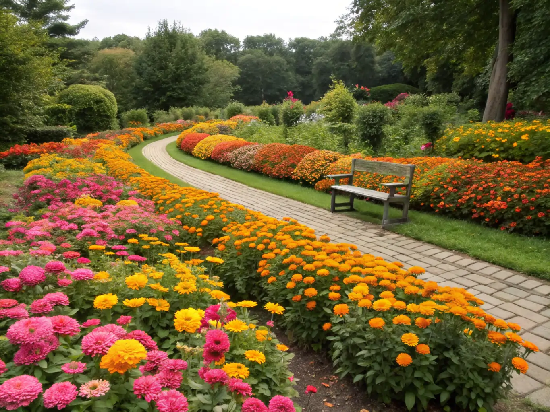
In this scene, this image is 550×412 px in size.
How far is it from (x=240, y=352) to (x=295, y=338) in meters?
1.19

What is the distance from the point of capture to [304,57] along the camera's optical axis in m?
58.9

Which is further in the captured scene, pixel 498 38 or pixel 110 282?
pixel 498 38

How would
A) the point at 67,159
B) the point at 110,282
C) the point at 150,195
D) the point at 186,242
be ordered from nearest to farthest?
the point at 110,282 → the point at 186,242 → the point at 150,195 → the point at 67,159

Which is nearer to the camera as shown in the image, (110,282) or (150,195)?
(110,282)

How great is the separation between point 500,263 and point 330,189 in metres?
4.27

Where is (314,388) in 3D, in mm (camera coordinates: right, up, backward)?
(183, -859, -1692)

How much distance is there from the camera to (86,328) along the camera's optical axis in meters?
1.81

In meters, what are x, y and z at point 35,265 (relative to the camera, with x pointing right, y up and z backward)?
(-1.38, -0.35, -2.08)

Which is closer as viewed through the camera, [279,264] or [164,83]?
[279,264]

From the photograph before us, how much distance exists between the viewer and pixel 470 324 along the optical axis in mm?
2143

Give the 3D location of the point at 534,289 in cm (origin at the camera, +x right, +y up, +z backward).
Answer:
(267, -86, -371)

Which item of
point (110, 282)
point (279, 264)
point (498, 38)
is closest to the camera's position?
point (110, 282)

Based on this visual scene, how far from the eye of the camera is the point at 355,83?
1710 inches

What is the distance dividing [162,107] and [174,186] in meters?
29.1

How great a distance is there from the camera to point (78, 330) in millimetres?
1514

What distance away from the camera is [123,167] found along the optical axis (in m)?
7.88

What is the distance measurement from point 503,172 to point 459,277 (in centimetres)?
282

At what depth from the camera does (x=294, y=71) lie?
56594 mm

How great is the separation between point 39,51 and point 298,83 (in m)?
43.8

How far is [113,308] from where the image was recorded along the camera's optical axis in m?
2.02

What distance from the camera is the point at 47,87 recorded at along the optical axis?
628 inches

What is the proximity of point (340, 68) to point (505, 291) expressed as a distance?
46.8 meters
